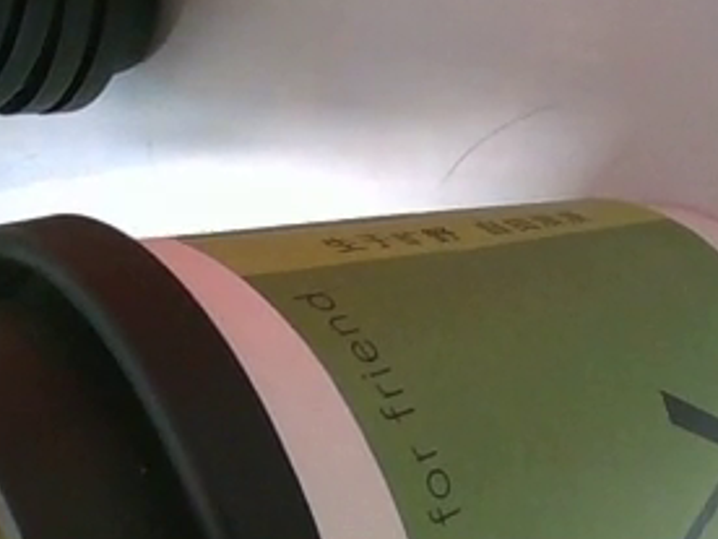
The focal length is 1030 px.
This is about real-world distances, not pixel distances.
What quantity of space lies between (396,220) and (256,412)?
4.7cm

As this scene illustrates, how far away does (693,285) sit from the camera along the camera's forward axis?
14.3 cm

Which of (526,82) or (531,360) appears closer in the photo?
(531,360)

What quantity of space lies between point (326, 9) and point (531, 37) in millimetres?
57

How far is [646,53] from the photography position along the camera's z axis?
0.173 m

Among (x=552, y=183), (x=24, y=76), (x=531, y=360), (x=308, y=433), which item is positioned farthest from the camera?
(x=24, y=76)

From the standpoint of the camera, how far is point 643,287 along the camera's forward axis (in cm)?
13.5

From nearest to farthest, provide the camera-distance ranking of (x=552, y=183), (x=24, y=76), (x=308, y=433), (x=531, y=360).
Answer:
(x=308, y=433)
(x=531, y=360)
(x=552, y=183)
(x=24, y=76)

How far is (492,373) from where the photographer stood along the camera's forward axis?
0.109 metres

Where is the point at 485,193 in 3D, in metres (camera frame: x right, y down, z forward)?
(0.024, -0.014, 0.205)

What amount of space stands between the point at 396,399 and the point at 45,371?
0.033m

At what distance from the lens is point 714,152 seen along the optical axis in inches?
6.57

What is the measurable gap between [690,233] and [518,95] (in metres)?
0.051

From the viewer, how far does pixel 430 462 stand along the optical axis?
0.320 feet

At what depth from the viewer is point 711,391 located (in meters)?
0.135

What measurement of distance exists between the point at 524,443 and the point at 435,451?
0.042 feet

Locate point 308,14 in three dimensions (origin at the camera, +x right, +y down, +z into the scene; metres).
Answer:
(-0.012, -0.056, 0.235)

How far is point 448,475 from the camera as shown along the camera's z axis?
9.8cm

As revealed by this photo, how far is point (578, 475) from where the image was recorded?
4.39 inches

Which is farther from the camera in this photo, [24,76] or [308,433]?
[24,76]

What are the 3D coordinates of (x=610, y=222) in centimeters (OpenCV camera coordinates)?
(3.5, -0.6, 14.7)

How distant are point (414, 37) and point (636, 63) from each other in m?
0.052
